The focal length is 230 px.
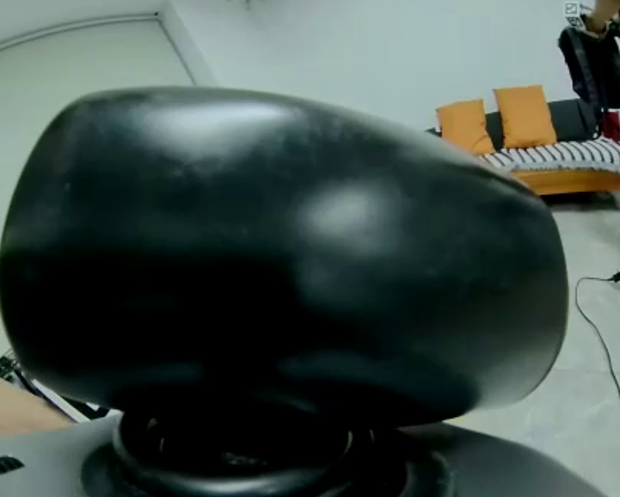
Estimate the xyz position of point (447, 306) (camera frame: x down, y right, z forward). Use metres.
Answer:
(0.017, 0.044, 0.069)

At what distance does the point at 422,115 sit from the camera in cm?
190.8

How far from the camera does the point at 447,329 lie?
7.1 centimetres

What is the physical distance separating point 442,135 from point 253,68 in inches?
65.70

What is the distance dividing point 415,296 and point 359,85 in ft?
8.336

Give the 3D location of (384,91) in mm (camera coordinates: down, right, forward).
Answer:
(-1426, 706, 1959)

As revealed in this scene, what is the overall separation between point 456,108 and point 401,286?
87.41 inches

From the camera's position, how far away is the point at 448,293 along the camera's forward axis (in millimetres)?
68

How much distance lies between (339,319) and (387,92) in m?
2.478

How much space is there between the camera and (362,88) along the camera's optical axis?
203.1 centimetres

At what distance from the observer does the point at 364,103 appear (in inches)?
82.61

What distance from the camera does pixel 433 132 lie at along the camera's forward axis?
6.202 feet

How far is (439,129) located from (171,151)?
2351mm

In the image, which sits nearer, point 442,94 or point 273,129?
point 273,129

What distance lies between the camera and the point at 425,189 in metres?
0.067

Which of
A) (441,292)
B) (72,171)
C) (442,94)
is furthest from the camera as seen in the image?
(442,94)

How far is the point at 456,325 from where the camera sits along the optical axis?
7.2 centimetres

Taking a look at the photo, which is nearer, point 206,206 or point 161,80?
point 206,206

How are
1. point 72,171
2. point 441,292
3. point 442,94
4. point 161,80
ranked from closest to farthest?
point 72,171 → point 441,292 → point 161,80 → point 442,94

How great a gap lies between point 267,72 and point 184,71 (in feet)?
2.508

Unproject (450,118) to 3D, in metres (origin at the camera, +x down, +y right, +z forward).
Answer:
(-1.025, 1.116, 1.661)

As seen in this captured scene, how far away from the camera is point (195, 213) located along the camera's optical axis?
52 millimetres
